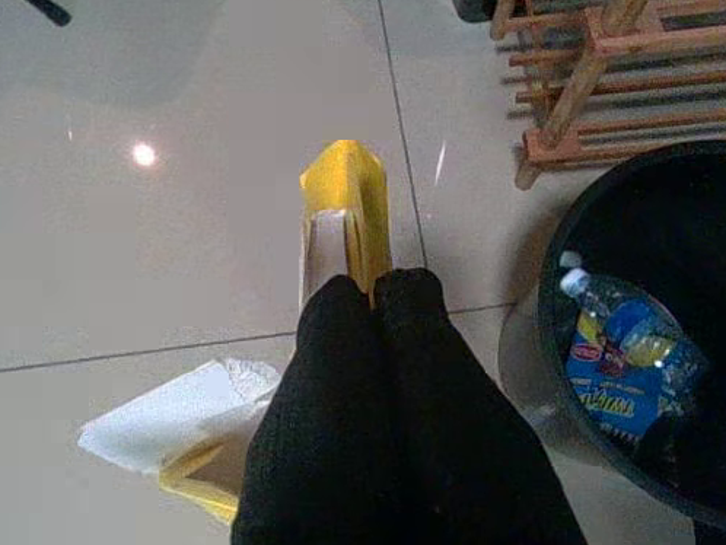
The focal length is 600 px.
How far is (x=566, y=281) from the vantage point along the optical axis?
66.7 centimetres

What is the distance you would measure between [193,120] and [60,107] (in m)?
0.196

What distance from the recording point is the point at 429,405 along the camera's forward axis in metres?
0.066

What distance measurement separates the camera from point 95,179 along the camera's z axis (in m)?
0.768

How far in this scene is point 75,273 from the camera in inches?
29.31

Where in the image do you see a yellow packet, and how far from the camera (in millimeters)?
(349, 200), 127 millimeters

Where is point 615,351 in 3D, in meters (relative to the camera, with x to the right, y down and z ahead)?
(0.257, 0.081, 0.627)

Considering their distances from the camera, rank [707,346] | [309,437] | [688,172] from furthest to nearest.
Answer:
[707,346], [688,172], [309,437]

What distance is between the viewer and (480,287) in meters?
0.707

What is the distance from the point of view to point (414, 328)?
7.8 centimetres

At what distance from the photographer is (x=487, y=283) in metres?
0.708

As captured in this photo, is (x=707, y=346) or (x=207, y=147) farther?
(x=207, y=147)

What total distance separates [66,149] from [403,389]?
84.0 cm

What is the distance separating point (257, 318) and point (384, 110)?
31.0 cm

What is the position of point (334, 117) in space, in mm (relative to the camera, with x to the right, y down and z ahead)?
(-38, -201, 765)

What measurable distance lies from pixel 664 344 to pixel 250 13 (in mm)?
660

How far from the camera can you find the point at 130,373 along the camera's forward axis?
0.714 metres

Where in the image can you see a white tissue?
[169,414]
